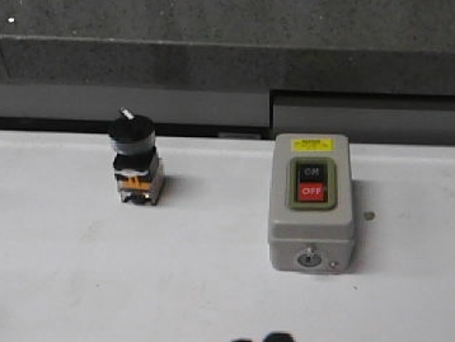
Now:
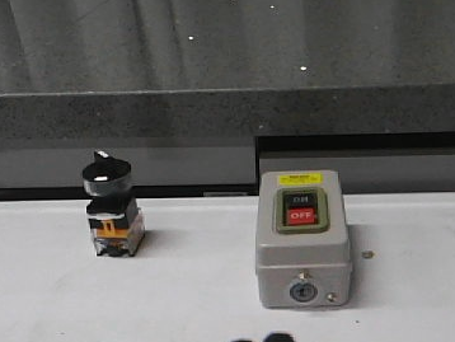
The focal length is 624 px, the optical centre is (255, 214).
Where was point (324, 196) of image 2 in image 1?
[334, 168]
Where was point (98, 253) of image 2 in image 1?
[123, 200]
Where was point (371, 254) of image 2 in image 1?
[372, 215]
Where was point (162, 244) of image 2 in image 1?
[181, 192]
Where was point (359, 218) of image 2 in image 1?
[363, 173]
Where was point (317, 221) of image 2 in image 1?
[325, 199]
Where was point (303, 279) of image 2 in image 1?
[310, 251]
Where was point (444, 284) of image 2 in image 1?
[435, 251]
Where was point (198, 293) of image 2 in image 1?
[215, 248]
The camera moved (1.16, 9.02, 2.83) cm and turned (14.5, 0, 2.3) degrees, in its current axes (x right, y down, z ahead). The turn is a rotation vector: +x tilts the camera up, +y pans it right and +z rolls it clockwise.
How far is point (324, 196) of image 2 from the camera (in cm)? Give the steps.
In image 1: (334, 168)
Lens distortion: small
Corrected for the turn = (334, 168) rotated by (-14.5, 0, -2.3) degrees = (336, 324)
Parallax in y = 324 − 196 = 128 px
Pixels from centre = 324 − 214 = 110 px
Depth = (focal length × move down − pixels from centre × move ahead) / parallax = (624 × 9.02 − 110 × 2.83) / 128 = (5628.48 − 311.3) / 128 = 5317.18 / 128 = 41.5 cm
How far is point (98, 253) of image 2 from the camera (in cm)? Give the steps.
In image 1: (123, 200)
Lens distortion: small
Corrected for the turn = (123, 200) rotated by (-14.5, 0, -2.3) degrees = (122, 366)
Parallax in y = 366 − 253 = 113 px
Pixels from centre = 366 − 214 = 152 px
Depth = (focal length × move down − pixels from centre × move ahead) / parallax = (624 × 9.02 − 152 × 2.83) / 113 = (5628.48 − 430.16) / 113 = 5198.32 / 113 = 46.0 cm
